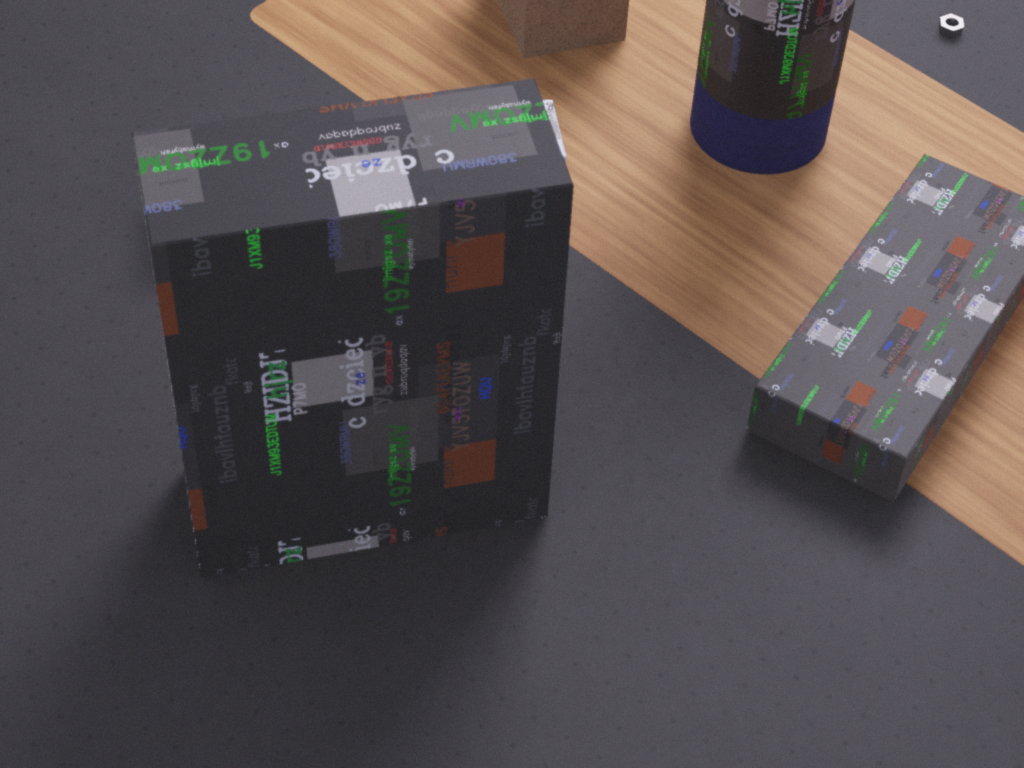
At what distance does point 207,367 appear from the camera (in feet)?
2.569

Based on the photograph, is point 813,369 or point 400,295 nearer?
point 400,295

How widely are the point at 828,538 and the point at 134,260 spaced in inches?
14.93

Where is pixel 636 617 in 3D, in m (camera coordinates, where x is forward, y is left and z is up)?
(0.885, -0.056, -0.105)

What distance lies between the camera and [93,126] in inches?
42.42

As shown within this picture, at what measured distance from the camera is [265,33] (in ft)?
3.713

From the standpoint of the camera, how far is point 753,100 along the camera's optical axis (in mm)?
1032

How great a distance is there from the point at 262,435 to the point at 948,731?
1.052 feet

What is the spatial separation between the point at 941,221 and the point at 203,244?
16.95 inches

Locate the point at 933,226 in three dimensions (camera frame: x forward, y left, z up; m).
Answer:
(1.001, -0.213, 0.080)

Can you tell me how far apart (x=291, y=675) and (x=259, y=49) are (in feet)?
1.360

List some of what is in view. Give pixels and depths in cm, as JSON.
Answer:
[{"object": "nut", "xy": [951, 26], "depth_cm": 115.5}]

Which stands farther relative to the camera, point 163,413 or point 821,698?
point 163,413

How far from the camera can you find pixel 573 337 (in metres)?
0.991

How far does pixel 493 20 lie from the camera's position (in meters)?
1.145

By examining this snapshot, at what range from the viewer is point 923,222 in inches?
39.46

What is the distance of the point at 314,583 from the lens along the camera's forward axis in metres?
0.891

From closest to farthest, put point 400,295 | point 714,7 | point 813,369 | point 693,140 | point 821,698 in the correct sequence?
1. point 400,295
2. point 821,698
3. point 813,369
4. point 714,7
5. point 693,140
